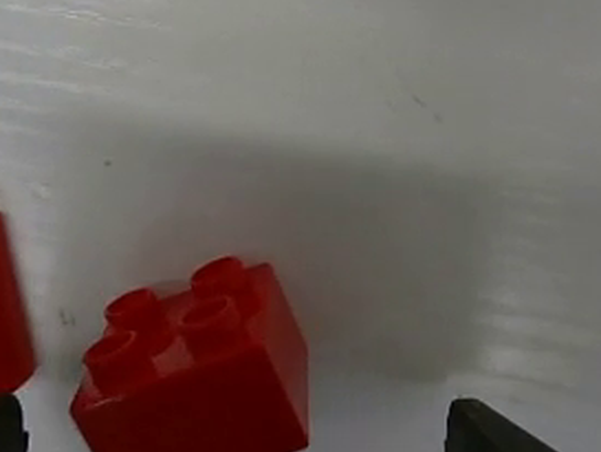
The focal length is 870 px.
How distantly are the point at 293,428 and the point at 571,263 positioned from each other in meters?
0.059

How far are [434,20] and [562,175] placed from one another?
34mm

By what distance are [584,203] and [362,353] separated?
46 mm

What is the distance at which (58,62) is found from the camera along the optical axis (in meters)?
0.140

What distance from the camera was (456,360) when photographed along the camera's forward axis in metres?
0.158

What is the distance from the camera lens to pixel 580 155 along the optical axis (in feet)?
0.478

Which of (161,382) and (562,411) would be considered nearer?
(161,382)

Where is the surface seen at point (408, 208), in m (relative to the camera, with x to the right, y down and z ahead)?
(0.018, -0.003, 0.148)

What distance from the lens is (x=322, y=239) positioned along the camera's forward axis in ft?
0.493

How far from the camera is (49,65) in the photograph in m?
0.140

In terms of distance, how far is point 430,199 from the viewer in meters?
0.148

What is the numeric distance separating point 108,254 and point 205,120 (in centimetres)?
3.0

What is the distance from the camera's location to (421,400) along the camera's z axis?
0.161 metres

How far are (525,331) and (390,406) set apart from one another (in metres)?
0.028

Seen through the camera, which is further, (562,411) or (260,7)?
(562,411)

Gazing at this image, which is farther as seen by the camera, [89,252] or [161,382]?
[89,252]

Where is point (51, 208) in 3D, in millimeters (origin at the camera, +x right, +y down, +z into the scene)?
(-43, -3, 148)

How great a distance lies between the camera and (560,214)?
0.149m

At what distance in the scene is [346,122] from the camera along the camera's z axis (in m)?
0.144

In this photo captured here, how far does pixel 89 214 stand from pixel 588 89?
0.278ft

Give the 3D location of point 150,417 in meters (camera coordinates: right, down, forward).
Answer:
(-0.022, 0.029, 0.126)
